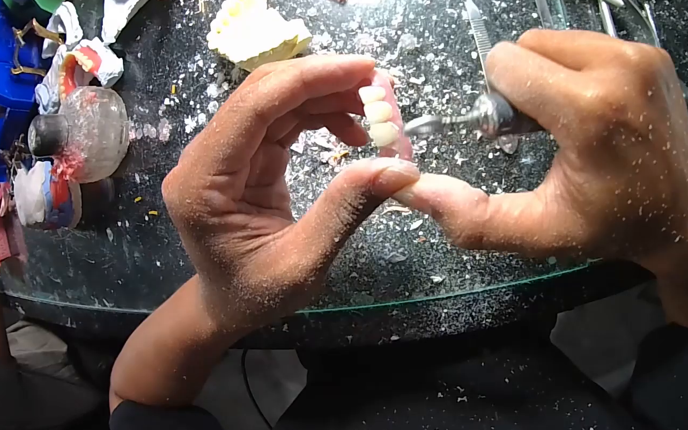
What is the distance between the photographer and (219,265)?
0.118 meters

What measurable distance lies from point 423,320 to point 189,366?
0.167m

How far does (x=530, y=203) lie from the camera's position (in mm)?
99

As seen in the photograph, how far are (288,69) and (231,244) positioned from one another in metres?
0.064

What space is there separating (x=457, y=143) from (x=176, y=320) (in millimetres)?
202

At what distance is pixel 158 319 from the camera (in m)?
0.189

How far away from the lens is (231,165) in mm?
105

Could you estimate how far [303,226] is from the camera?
12.0cm

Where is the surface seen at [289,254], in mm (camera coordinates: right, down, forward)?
(-20, 14, 118)

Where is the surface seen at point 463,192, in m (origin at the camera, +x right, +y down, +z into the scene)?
(0.038, -0.007, 0.101)

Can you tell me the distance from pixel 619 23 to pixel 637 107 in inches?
7.38

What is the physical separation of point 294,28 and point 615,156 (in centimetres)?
18.1

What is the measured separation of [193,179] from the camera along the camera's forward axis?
0.335ft

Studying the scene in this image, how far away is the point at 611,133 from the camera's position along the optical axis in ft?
0.227

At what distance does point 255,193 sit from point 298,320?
0.125 metres

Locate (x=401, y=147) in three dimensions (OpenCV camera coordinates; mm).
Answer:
(19, -23, 108)

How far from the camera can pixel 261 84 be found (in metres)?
0.099

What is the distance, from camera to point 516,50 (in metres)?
0.094
